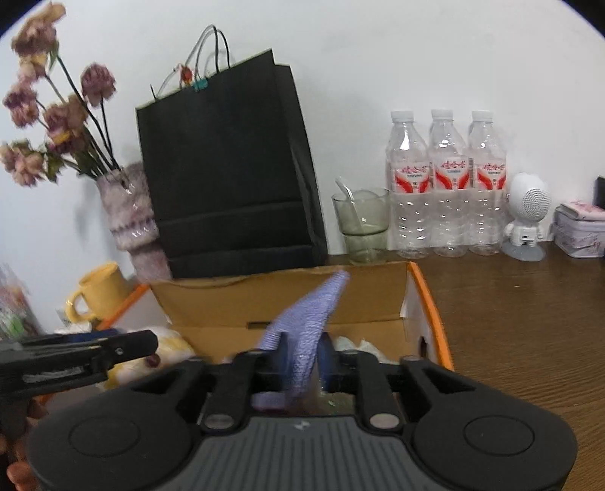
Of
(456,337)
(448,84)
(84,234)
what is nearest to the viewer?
(456,337)

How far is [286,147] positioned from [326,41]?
0.711 feet

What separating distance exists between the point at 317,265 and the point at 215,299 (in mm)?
149

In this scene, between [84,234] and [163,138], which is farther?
[84,234]

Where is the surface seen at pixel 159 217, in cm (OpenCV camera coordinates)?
(-23.3, -8.8, 40.9)

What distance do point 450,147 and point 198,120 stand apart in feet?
1.171

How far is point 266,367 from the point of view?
3.64 inches

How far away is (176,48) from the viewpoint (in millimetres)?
359

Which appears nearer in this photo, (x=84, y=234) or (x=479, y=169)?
(x=479, y=169)

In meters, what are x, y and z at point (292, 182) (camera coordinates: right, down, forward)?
(-0.013, -0.110, 0.336)

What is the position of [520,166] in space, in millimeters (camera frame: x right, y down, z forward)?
(367, -178, 345)

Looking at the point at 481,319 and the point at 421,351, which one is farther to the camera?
the point at 481,319

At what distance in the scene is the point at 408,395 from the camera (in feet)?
0.246

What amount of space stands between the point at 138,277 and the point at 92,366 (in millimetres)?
424

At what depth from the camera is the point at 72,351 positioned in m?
0.111

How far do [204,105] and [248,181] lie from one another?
0.132 metres

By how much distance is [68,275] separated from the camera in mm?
746

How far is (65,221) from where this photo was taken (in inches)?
24.84

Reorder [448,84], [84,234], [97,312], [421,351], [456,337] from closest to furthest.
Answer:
[421,351]
[456,337]
[448,84]
[97,312]
[84,234]

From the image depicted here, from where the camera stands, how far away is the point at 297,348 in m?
0.130

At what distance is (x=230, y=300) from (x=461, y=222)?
0.348m

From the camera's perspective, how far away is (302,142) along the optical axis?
1.209ft

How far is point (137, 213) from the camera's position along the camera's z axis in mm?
422
